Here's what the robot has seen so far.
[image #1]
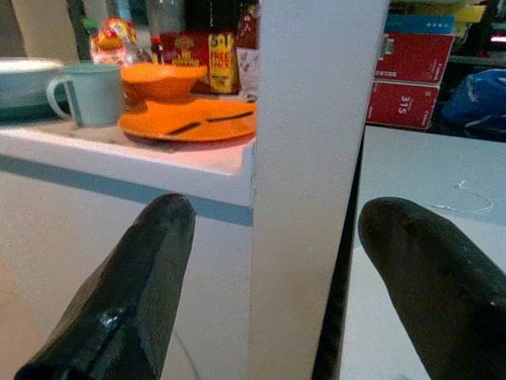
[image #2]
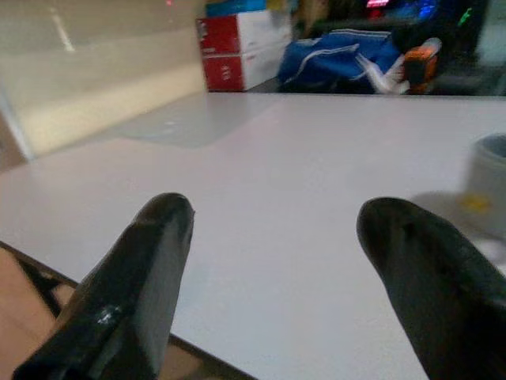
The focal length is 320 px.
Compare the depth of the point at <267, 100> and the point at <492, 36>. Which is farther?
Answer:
the point at <492, 36>
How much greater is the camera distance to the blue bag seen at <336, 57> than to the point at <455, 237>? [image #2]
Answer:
around 27.7 inches
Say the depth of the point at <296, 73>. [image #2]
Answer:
around 33.8 inches
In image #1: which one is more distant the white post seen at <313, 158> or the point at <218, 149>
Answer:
the point at <218, 149>
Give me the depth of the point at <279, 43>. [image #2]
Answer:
around 39.7 inches
